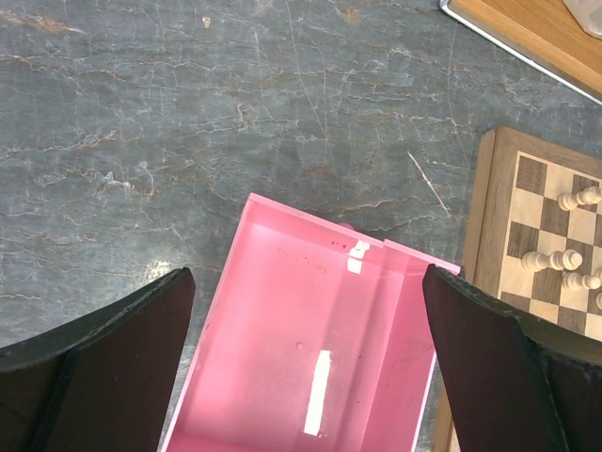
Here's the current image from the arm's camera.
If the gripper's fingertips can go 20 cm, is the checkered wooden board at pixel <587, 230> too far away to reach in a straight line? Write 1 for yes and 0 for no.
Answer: 1
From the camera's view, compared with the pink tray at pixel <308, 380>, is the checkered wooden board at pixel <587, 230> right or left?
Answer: Right
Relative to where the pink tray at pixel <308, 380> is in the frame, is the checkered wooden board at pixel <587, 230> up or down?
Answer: Up
